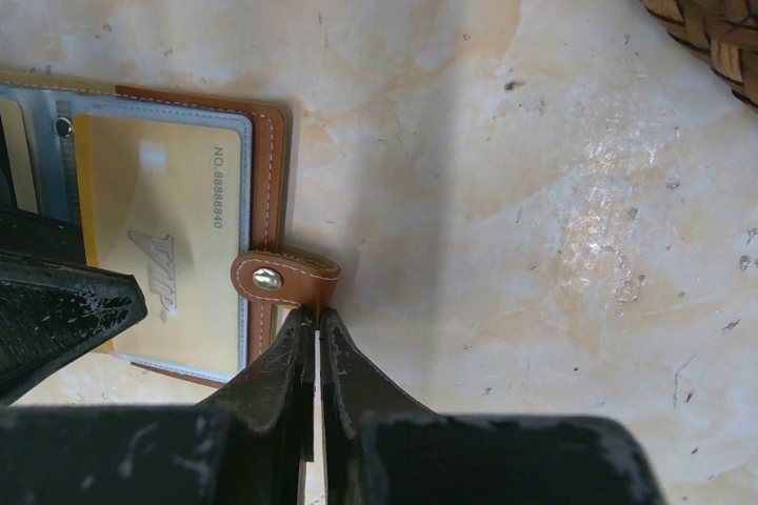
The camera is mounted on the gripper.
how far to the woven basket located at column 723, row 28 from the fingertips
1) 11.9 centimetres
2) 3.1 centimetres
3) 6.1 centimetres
1
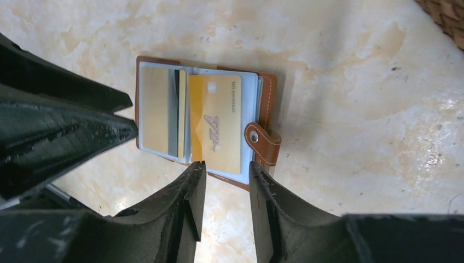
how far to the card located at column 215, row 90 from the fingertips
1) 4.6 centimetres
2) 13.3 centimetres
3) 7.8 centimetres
3
